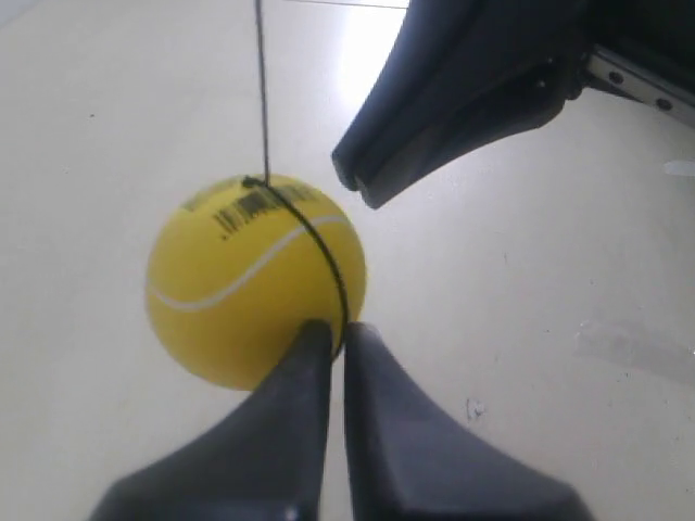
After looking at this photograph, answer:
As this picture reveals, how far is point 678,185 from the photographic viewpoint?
15.57 inches

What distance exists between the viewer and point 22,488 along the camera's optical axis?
9.47 inches

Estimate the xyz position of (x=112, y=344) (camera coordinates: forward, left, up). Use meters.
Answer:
(0.296, 0.128, -0.059)

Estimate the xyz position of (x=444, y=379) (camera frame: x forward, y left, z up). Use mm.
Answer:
(279, -52, -74)

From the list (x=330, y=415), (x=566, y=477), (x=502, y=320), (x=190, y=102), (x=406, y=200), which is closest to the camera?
(x=330, y=415)

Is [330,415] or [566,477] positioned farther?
[566,477]

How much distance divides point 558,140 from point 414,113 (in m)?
0.348

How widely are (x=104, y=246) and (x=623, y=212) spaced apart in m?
0.351

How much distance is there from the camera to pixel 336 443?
0.257 m

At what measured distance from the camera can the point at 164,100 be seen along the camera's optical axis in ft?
1.599

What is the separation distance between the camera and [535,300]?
317 mm

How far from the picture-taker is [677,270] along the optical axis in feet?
1.099

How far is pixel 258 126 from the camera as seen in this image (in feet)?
1.500

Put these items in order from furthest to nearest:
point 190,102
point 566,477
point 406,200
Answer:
point 190,102 → point 406,200 → point 566,477

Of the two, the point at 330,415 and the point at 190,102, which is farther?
the point at 190,102

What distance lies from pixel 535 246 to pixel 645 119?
0.200 meters

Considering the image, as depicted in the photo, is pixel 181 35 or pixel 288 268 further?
pixel 181 35

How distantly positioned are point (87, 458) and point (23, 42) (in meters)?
0.500

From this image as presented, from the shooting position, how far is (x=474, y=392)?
274 mm

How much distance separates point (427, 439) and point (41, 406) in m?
0.264

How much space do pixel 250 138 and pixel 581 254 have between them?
0.267m

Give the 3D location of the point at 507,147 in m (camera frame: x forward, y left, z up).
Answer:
(0.431, -0.130, 0.072)

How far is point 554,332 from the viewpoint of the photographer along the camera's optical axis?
11.84 inches
